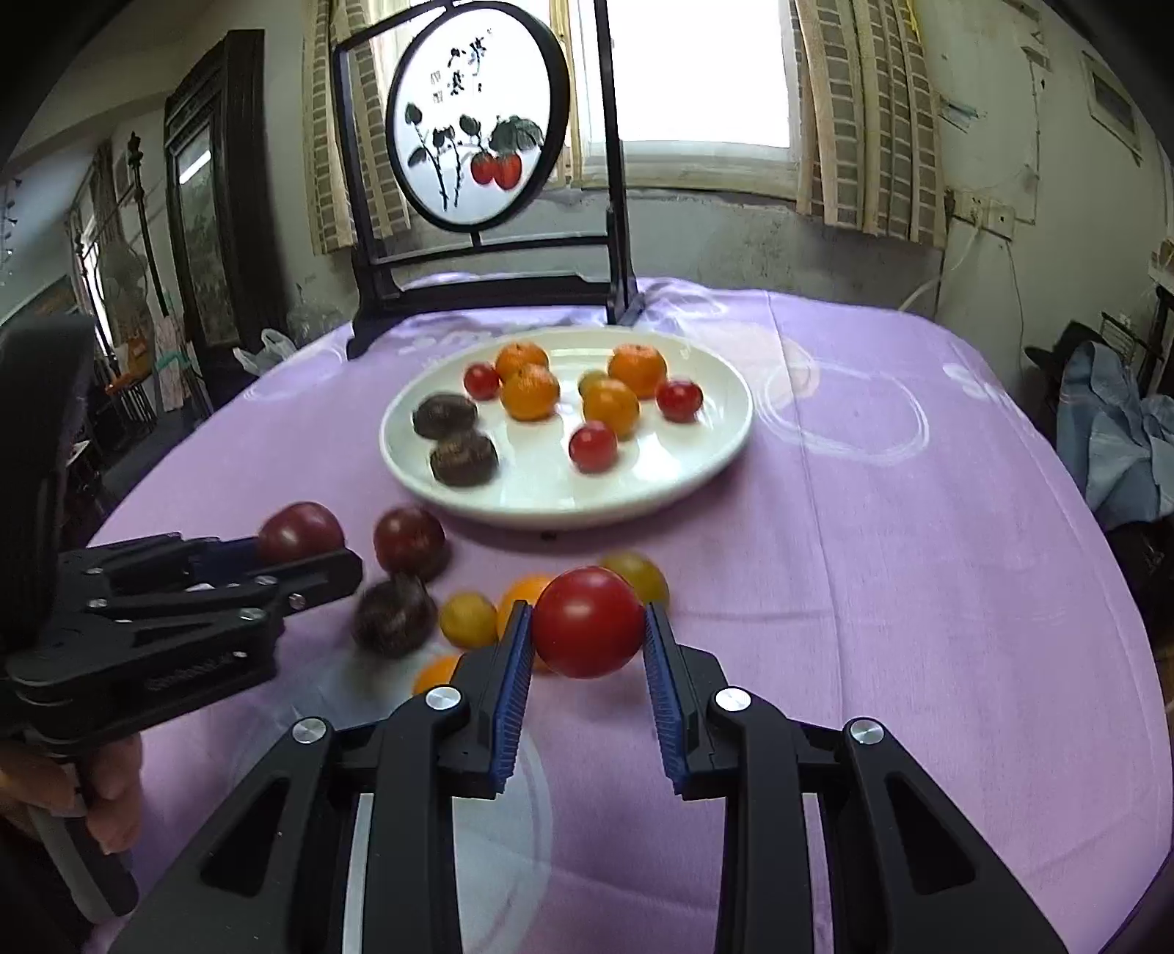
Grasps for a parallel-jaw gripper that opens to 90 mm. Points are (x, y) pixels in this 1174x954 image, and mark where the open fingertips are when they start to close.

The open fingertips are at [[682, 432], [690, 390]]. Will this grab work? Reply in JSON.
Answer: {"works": true}

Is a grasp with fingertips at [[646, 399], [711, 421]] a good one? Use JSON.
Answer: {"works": true}

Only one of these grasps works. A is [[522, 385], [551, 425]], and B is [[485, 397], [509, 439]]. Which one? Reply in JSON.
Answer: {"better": "A", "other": "slips"}

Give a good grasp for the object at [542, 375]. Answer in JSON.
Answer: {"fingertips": [[495, 418], [567, 390]]}

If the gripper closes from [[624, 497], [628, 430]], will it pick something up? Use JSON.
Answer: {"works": false, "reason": "slips"}

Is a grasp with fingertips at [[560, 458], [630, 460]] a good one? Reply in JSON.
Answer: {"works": true}

